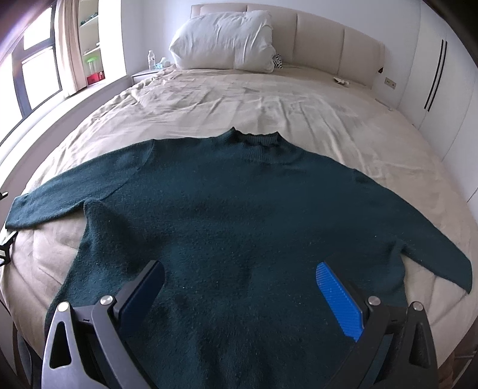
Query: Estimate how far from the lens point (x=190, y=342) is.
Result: 13.3 centimetres.
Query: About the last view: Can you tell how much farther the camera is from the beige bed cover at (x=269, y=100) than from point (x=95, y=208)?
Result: 37.0 centimetres.
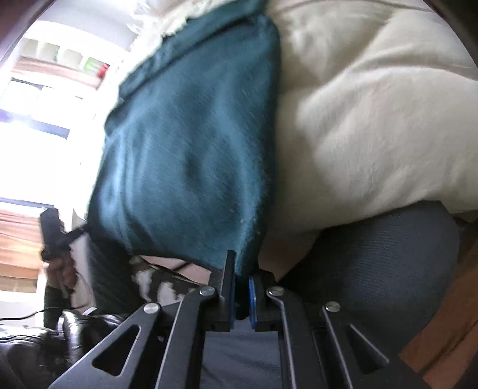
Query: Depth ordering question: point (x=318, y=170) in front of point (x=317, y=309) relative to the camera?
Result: No.
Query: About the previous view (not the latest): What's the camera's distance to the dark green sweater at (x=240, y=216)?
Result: 24.0 centimetres.
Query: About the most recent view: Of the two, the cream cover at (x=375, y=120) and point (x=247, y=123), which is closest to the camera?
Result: The cream cover at (x=375, y=120).
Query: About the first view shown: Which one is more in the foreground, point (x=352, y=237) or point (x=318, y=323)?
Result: Point (x=318, y=323).
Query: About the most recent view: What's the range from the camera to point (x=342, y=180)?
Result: 10.4 centimetres.
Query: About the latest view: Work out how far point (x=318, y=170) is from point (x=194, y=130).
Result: 11.9 centimetres.
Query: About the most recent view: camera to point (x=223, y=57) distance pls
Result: 17.2 centimetres.
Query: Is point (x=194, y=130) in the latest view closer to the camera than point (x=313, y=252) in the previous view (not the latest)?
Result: Yes.
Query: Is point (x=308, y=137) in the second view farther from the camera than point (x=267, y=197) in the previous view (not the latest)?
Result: No.
